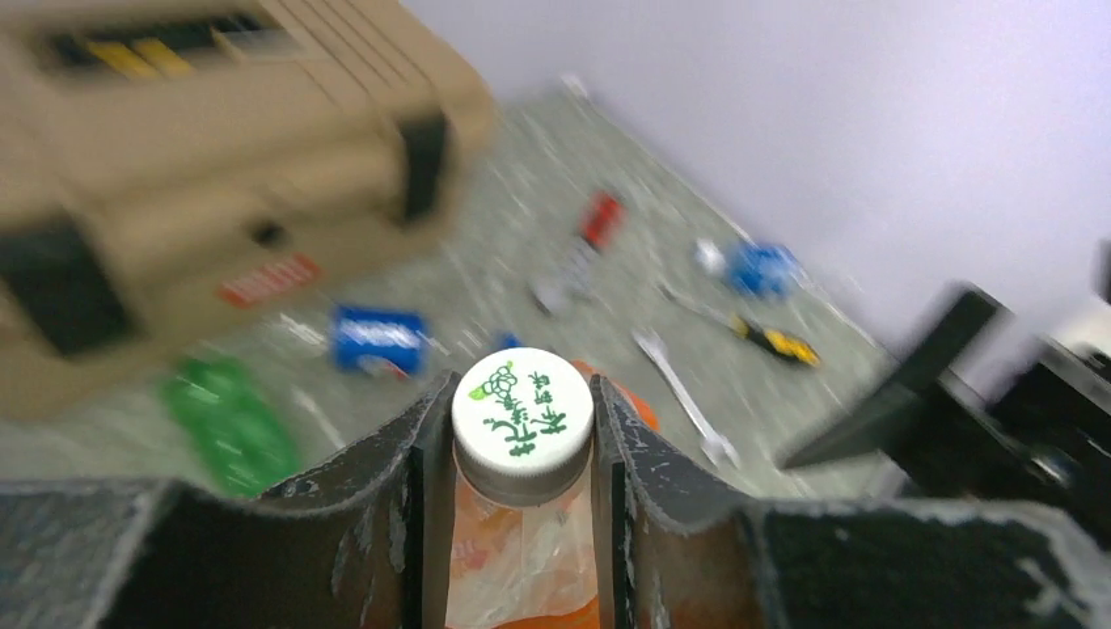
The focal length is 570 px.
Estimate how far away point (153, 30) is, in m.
0.417
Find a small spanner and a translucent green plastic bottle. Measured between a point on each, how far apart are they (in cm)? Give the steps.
Small spanner: pixel (719, 448), depth: about 58.1 cm
Translucent green plastic bottle: pixel (225, 416), depth: about 41.9 cm
Difference across the image: about 42.0 cm
Depth difference = 58.1 - 41.9 = 16.2 cm
Total distance = sqrt(difference across the image^2 + depth difference^2) = sqrt(42.0^2 + 16.2^2) = 45.0 cm
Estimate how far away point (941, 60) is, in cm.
59.9
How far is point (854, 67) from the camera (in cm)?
66.1
